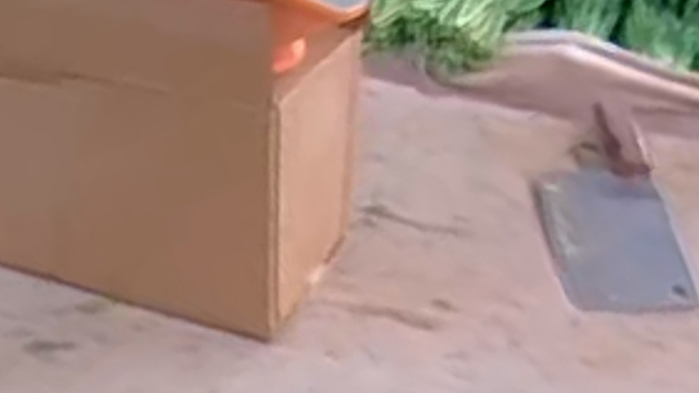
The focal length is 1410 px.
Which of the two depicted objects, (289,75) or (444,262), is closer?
(289,75)

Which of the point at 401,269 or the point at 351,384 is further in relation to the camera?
the point at 401,269

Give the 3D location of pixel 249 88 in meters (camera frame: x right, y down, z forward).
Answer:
(-0.055, -0.060, 0.783)

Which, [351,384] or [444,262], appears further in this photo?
[444,262]

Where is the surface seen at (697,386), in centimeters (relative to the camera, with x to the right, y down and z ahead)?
(20.4, 11.2, 82.3)

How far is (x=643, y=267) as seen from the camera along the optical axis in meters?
0.92

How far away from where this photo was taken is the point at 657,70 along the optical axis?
158.5 centimetres

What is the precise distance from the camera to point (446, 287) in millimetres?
913

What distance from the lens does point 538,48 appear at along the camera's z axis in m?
1.60

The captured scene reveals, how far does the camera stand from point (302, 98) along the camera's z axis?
853 millimetres

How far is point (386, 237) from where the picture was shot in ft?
3.15

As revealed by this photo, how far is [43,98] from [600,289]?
1.210 ft

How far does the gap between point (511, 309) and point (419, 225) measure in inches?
4.58

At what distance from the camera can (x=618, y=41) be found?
1.68m

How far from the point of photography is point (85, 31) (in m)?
0.81

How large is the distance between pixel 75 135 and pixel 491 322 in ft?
0.92

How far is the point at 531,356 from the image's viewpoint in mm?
854

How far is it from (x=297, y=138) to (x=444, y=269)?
0.14 meters

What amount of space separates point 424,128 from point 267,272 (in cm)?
35.7

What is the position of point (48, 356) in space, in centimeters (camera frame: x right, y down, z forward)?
(-17.9, 9.6, 84.0)

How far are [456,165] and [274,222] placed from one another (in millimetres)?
259
